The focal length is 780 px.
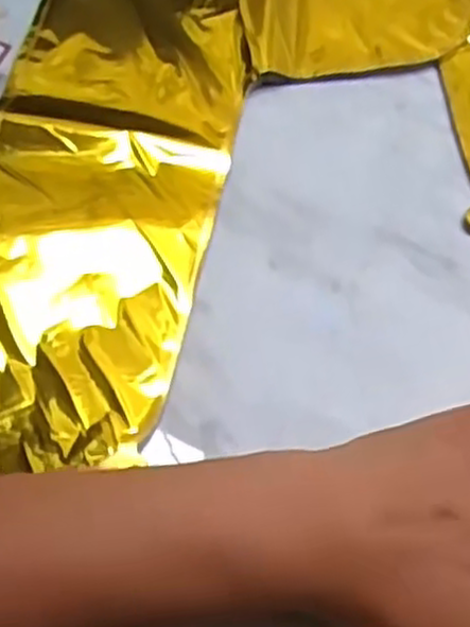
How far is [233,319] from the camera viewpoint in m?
0.36

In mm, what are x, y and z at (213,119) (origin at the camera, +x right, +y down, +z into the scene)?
(-12, -101, 426)

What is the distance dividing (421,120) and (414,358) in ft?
0.51

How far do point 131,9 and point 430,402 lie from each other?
28.5 centimetres

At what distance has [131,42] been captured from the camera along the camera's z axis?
450 mm

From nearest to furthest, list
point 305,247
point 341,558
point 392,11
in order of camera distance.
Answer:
point 341,558 → point 305,247 → point 392,11

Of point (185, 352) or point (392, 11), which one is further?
point (392, 11)

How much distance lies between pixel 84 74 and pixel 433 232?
0.20 metres

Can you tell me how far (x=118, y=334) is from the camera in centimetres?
34.6

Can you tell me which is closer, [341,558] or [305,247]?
[341,558]

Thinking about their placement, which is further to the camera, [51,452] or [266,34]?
[266,34]

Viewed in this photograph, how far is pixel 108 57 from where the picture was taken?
0.44 m

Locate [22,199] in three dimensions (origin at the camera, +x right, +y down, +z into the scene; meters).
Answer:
(-0.103, -0.055, 0.380)

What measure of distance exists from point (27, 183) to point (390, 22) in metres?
0.24

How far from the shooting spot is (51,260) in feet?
1.19

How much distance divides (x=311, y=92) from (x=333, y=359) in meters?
0.17

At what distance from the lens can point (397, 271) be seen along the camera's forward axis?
382mm

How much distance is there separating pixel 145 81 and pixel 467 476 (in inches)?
10.80

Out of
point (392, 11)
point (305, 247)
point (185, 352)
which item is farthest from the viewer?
point (392, 11)

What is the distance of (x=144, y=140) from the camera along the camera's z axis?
16.30 inches

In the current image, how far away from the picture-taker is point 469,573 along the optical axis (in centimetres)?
26.4

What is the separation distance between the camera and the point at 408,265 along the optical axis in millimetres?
385

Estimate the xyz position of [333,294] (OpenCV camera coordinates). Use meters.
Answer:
(0.046, -0.008, 0.372)
